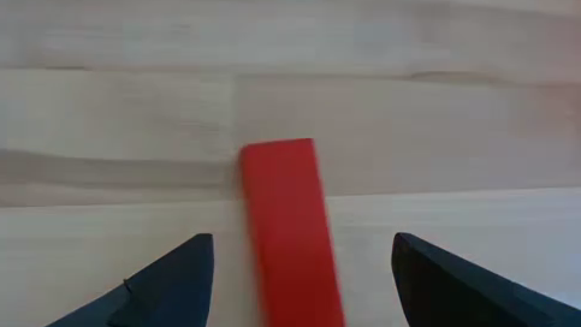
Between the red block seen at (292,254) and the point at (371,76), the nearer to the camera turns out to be the red block seen at (292,254).
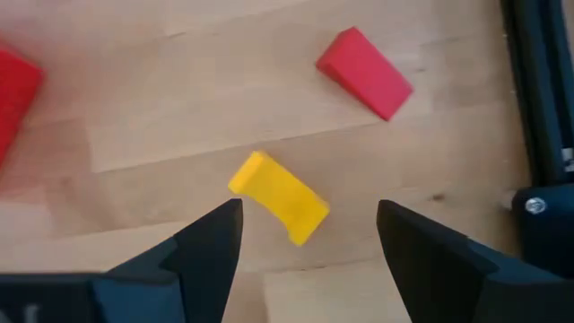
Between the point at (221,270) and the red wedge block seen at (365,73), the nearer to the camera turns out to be the point at (221,270).
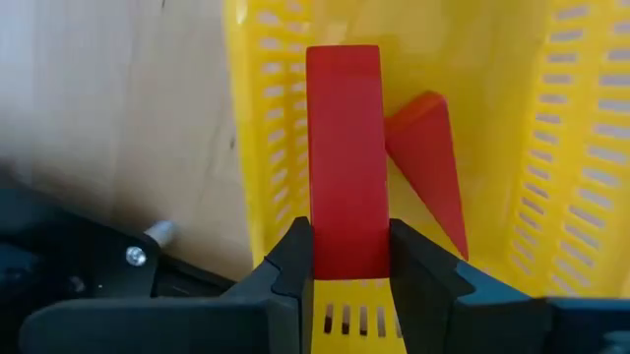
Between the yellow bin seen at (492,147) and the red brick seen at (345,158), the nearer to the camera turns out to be the red brick.
